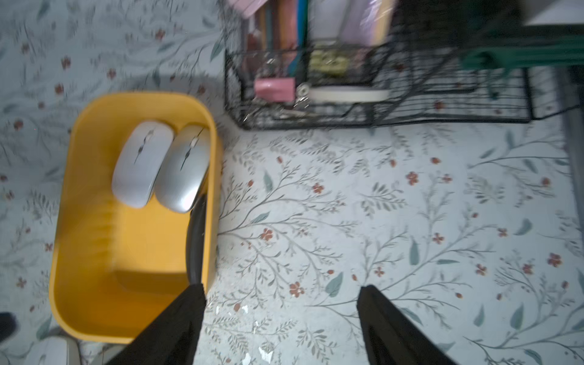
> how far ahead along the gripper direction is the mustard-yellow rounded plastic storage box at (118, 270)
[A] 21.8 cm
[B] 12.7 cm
B
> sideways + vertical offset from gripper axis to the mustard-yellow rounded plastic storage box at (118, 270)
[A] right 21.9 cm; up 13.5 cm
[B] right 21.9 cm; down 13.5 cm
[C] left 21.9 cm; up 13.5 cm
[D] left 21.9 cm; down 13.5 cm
D
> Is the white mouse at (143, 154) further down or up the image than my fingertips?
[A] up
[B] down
A
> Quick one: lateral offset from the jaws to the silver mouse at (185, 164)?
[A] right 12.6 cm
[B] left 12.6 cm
B
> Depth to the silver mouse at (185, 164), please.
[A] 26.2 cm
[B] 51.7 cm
A
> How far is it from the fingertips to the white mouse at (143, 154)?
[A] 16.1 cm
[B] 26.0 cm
B
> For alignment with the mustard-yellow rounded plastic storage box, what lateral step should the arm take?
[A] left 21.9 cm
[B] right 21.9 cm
A
